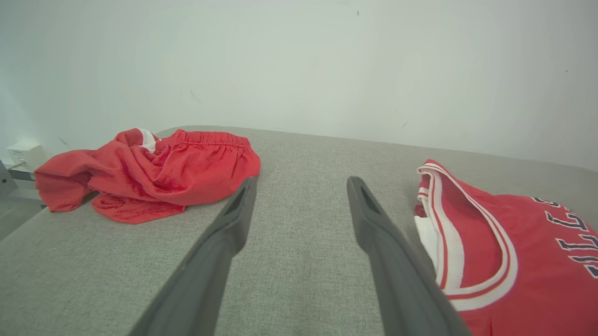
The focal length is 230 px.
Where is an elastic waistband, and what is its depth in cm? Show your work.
Pixel: (202, 138)
Opposite edges: (172, 135), (248, 140)
Span in pixels = √((248 − 172)² + (140 − 135)²) = 76 px
True span ≈ 9.1 cm
Depth = focal length × true span ÷ span in pixels = 230 × 9.1 ÷ 76 = 27.5 cm
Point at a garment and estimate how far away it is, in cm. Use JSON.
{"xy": [154, 175], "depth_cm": 23.8}
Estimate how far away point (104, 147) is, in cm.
26.1
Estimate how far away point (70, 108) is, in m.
0.642
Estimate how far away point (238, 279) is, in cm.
19.6
